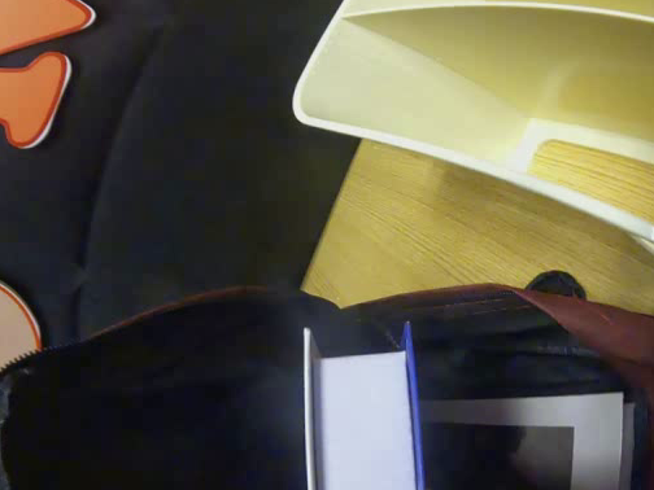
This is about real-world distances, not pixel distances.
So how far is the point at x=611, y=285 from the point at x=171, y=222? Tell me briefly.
Somewhere around 440 mm.
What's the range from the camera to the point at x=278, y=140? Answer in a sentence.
I'd estimate 490 mm.
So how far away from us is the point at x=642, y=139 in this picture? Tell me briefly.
About 207 mm.
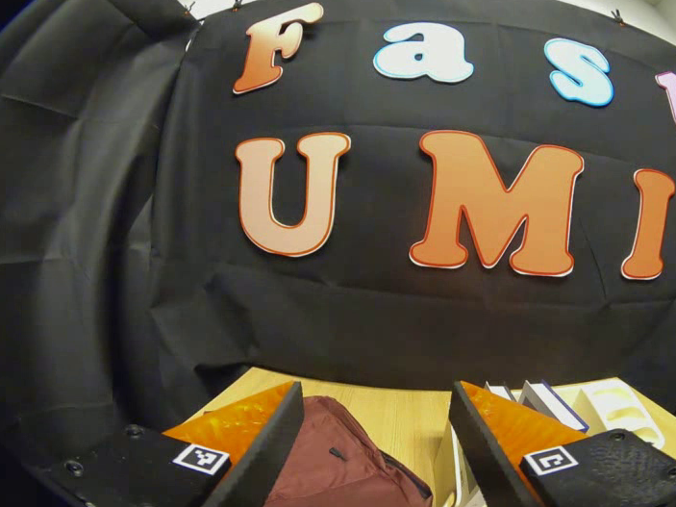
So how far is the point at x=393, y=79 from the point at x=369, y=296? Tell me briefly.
Somewhere around 564 mm.
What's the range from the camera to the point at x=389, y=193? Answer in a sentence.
I'd estimate 624 mm.
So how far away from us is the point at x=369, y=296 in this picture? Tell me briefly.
About 686 mm.
